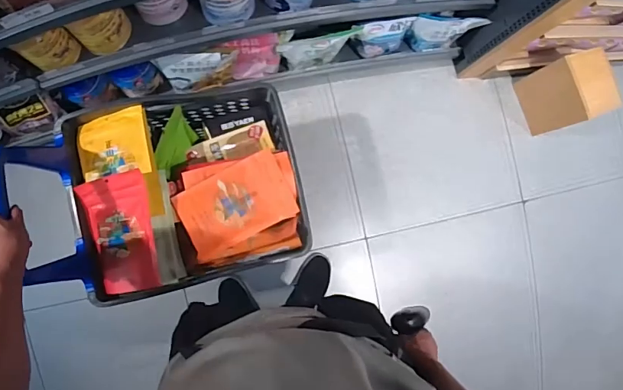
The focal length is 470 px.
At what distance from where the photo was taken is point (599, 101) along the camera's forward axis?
1.22 m

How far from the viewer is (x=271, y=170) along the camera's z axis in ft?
3.08

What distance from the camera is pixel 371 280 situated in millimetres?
1464

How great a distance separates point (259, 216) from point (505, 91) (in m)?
1.04

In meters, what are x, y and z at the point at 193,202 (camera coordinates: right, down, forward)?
(-0.232, 0.015, 0.907)

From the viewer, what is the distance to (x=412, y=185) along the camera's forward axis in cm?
147.4

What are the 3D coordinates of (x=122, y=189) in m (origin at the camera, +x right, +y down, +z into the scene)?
(-0.341, -0.014, 0.805)

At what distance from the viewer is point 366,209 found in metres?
1.46

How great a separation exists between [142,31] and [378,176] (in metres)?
0.81

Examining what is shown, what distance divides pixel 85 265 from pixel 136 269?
3.79 inches

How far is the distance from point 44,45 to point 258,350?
0.80 meters

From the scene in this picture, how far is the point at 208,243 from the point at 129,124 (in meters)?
0.28

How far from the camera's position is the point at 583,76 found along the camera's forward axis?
1189mm

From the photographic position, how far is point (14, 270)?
0.51m

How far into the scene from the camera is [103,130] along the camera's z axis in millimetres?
845

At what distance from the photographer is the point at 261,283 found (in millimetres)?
1412

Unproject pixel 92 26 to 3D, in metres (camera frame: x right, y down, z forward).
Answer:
(-0.437, -0.362, 0.853)
